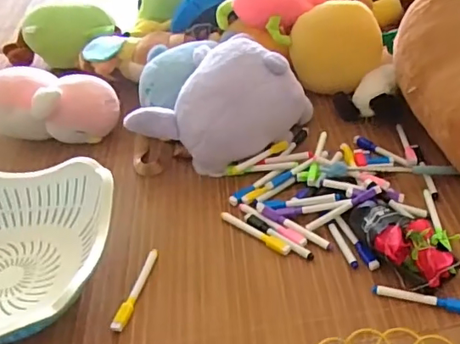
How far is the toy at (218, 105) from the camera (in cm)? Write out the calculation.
Edges: (148, 137), (263, 47)
Real span across the line of sight ~ 22.3 cm
Span in the image = sqrt((263 - 148)**2 + (137 - 47)**2) = 146 px
Focal length ~ 510 px
Depth = focal length * real span / span in the image = 510 * 22.3 / 146 = 77.9 cm
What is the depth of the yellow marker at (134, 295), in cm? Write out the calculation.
Edges: (156, 249), (115, 331)
Real span across the line of sight ~ 11.0 cm
Span in the image = sqrt((156 - 115)**2 + (331 - 249)**2) = 92 px
Depth = focal length * real span / span in the image = 510 * 11.0 / 92 = 61.0 cm
